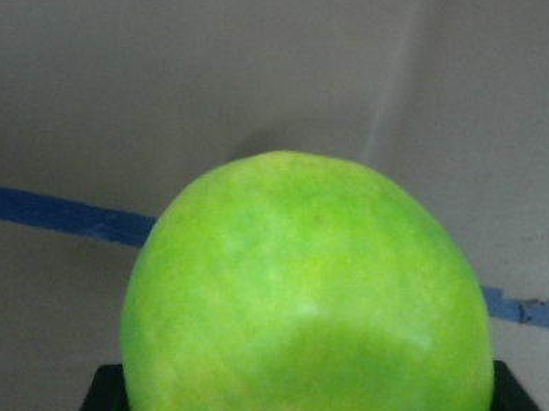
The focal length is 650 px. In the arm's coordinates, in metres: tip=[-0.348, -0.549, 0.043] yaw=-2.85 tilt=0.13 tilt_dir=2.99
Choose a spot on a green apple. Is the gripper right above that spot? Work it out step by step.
Green apple: pixel (307, 338)
Spot straight below the gripper: (270, 310)
Error right in the picture ≈ -0.007 m (measured in the arm's xy plane; from this camera angle, the point appears right of the landing spot)
Error up in the picture ≈ 0.035 m (measured in the arm's xy plane; from this camera angle, the point appears below the landing spot)
Picture right, in the arm's axes = (cos(yaw), sin(yaw)) = (cos(-2.85), sin(-2.85)) = (-0.958, -0.287)
Picture up, in the arm's axes = (-sin(yaw), cos(yaw)) = (0.287, -0.958)
Move = error right × picture right + error up × picture up = -0.007 × (-0.958, -0.287) + 0.035 × (0.287, -0.958) = (0.017, -0.032) m
Goal = tip + move = (-0.348, -0.549) + (0.017, -0.032) = (-0.331, -0.581) m
Length of the move = √(0.017² + (-0.032)²) = 0.036 m
Lined up (within 0.02 m)? 0.036 ≥ 0.02, so no
